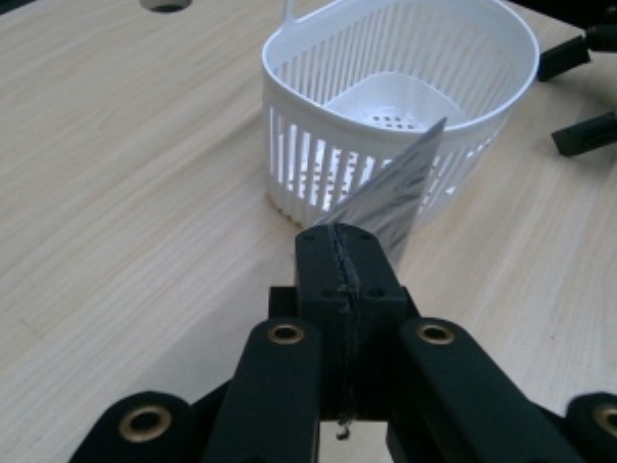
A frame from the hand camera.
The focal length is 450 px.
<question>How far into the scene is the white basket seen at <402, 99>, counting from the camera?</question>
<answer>13.5 inches</answer>
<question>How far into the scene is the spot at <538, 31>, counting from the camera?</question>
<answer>17.7 inches</answer>
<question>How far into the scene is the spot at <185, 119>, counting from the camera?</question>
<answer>12.9 inches</answer>
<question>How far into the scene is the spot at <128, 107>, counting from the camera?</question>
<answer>13.0 inches</answer>
